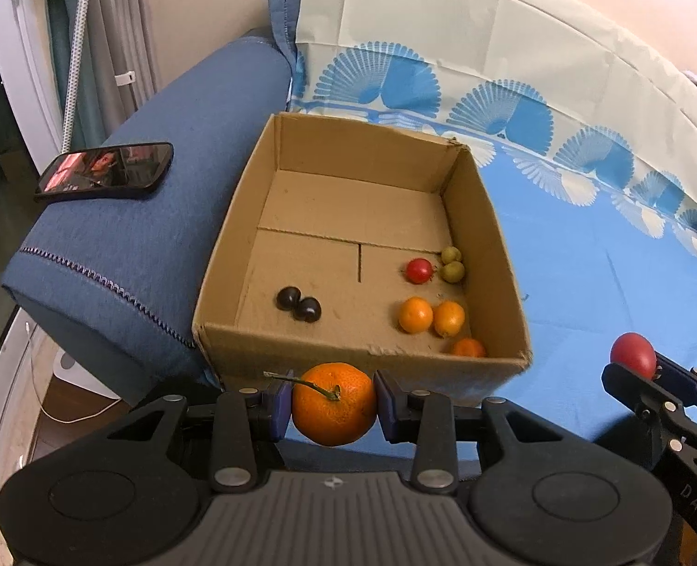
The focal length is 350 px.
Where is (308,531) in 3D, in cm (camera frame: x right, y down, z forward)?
(-0.6, 4.0, 4.5)

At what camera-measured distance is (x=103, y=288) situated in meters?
0.22

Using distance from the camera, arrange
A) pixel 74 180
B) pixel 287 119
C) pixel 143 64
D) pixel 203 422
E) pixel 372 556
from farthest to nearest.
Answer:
pixel 143 64, pixel 287 119, pixel 74 180, pixel 203 422, pixel 372 556

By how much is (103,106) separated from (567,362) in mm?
1055

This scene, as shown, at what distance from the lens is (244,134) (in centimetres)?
41.6

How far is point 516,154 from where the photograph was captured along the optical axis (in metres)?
0.68

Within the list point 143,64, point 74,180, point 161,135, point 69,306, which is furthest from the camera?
point 143,64

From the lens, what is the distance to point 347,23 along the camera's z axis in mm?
546

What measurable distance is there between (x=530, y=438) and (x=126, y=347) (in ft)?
0.89

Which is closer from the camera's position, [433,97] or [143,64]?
[433,97]

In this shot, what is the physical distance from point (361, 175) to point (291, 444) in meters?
0.38

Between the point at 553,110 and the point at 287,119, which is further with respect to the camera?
the point at 553,110

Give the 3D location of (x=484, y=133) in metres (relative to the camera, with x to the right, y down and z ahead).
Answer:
(0.310, -0.341, 0.689)

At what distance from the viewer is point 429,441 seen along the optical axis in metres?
0.07

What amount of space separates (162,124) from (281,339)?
12.25 inches

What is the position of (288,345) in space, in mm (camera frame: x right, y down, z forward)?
(-43, 44, 241)

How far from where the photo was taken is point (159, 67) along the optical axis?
77.7 centimetres

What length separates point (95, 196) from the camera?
0.25m

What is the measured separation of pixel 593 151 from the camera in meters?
0.66

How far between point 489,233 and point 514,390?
0.19 metres

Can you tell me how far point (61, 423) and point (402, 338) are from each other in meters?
0.88

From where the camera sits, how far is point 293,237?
42.8 cm

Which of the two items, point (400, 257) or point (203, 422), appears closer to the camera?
point (203, 422)
